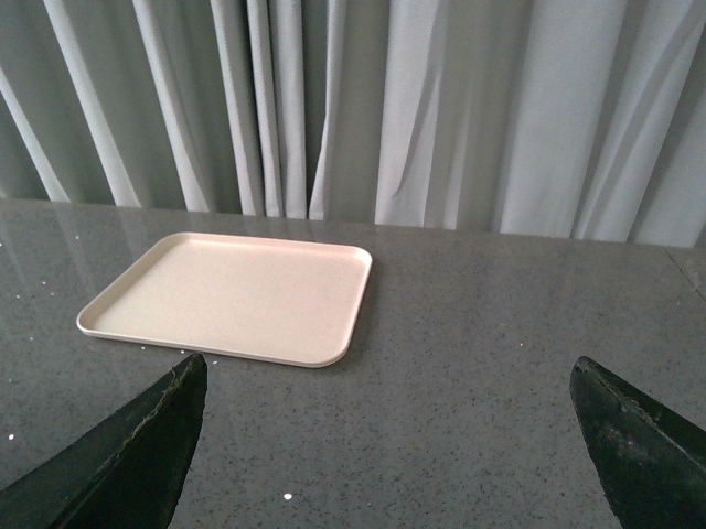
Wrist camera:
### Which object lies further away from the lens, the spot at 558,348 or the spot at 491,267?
the spot at 491,267

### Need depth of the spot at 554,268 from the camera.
58.5 cm

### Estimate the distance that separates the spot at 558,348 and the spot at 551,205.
24.7 cm

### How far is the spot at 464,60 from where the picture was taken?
53.3 cm

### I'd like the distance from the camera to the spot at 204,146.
69.9 cm

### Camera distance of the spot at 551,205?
61.6 cm

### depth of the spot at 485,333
47.2 cm

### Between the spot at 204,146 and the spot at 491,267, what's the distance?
47.8 cm

